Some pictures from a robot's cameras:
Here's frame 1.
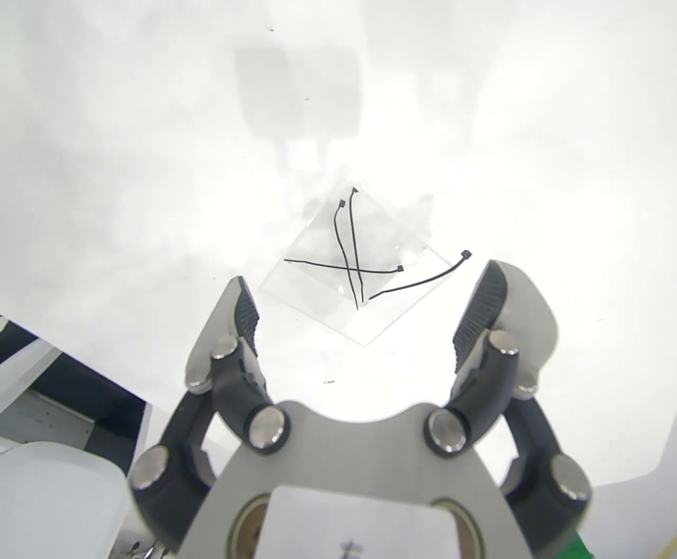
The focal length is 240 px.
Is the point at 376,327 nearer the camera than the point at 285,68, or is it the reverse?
the point at 285,68
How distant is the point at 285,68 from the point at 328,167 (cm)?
5.7 cm
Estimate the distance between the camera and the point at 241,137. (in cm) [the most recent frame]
15.0 cm
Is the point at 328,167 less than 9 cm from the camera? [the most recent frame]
no
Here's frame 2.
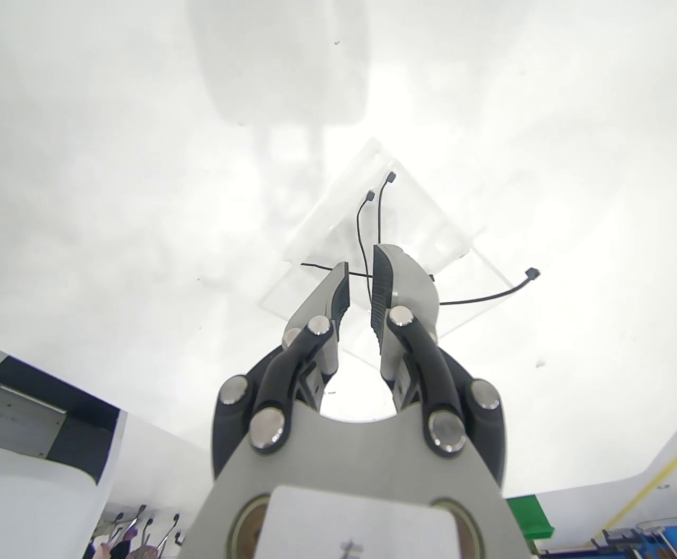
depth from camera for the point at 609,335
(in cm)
20.5 cm
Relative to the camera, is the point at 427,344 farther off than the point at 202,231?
no
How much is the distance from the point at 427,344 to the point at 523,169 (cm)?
11.5 cm
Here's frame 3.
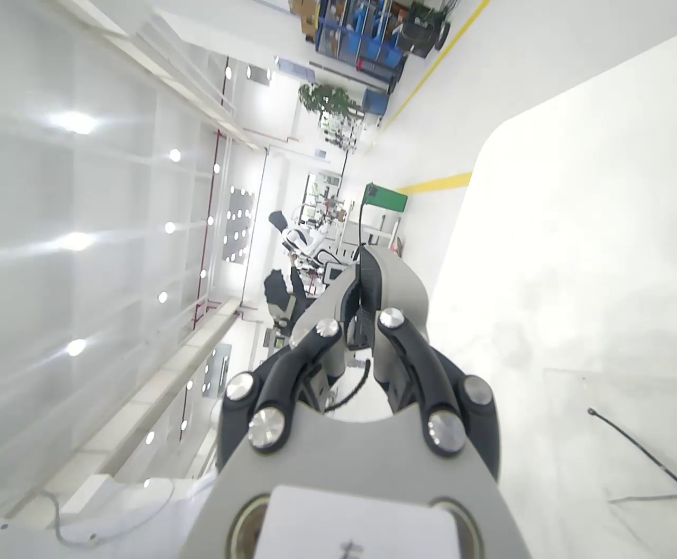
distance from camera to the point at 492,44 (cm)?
173.0 cm
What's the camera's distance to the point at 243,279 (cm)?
688.1 cm
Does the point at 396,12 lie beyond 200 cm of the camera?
yes
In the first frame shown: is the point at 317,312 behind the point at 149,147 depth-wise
yes
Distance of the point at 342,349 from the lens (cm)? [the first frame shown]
24.3 cm
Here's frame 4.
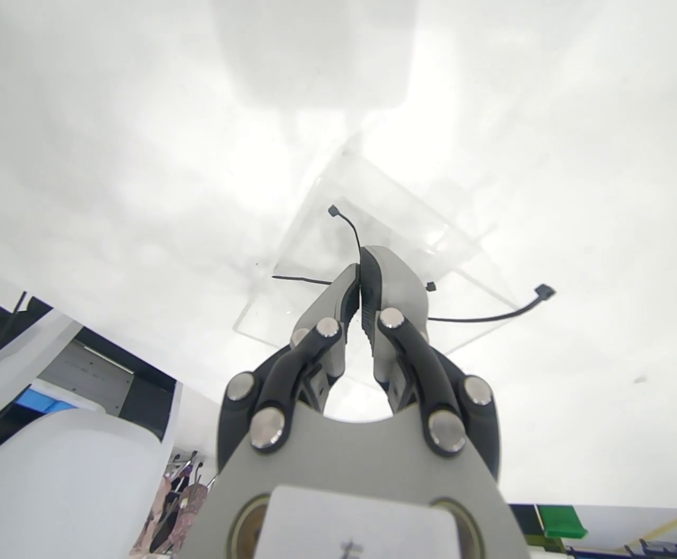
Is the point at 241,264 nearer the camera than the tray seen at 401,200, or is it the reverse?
the tray seen at 401,200
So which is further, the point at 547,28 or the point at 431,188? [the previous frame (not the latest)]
the point at 431,188
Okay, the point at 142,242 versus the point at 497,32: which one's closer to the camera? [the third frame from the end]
the point at 497,32
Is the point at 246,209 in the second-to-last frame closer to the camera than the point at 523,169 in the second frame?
no
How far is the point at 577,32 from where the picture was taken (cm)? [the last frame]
7.7 cm
